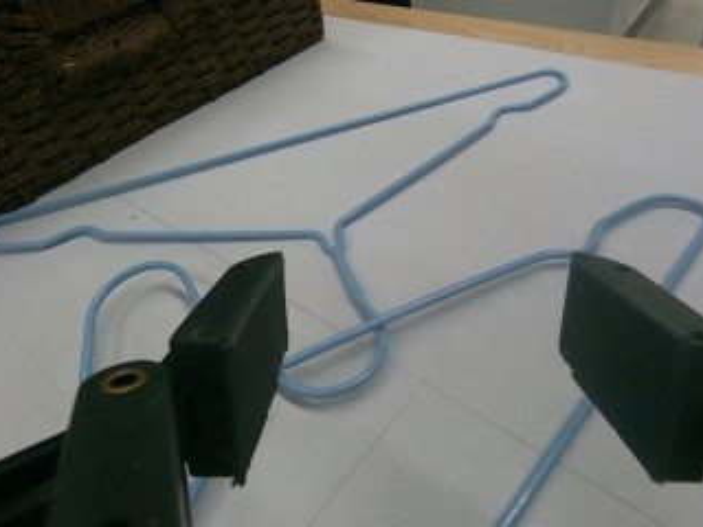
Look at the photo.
> Are the camera and the spot at (585, 277) less than 50 millimeters apart? Write 1 for yes and 0 for no.
0
> depth check: the spot at (313, 108) beyond the crossing @ (374, 323)? Write 1 for yes and 0 for no.
1
> Length of the straight line joining the spot at (93, 77) and the crossing @ (374, 323)? Roughly is fine. Answer in a sentence.
The real-world distance between the spot at (93, 77) and the crossing @ (374, 323) is approximately 258 millimeters.
> how far apart the spot at (385, 97) and the spot at (370, 361)
Roughly is fine. Answer in a sentence.
The spot at (370, 361) lies at a distance from the spot at (385, 97) of about 226 millimeters.
> What depth does the camera see the spot at (93, 77) at? Roughly is fine. Answer in a sentence.
Measured from the camera, the spot at (93, 77) is 320 millimeters away.
> what is distance of the spot at (238, 165) to the camera
Roughly is fine. Answer in a sentence.
In camera coordinates, the spot at (238, 165) has a depth of 317 millimeters.
> How far is the spot at (440, 189) located from the spot at (238, 165)? Roughly is fine. Answer in a sentence.
The 3D distance between the spot at (440, 189) and the spot at (238, 165) comes to 136 millimeters.
> Tell me the distance from the camera to the spot at (370, 361). Roughly is fine. Answer in a sentence.
The estimated depth of the spot at (370, 361) from the camera is 197 millimeters.
